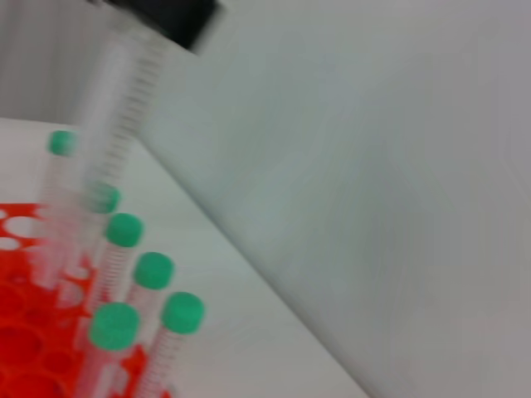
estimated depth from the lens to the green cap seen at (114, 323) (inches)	9.1
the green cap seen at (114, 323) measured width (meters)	0.021
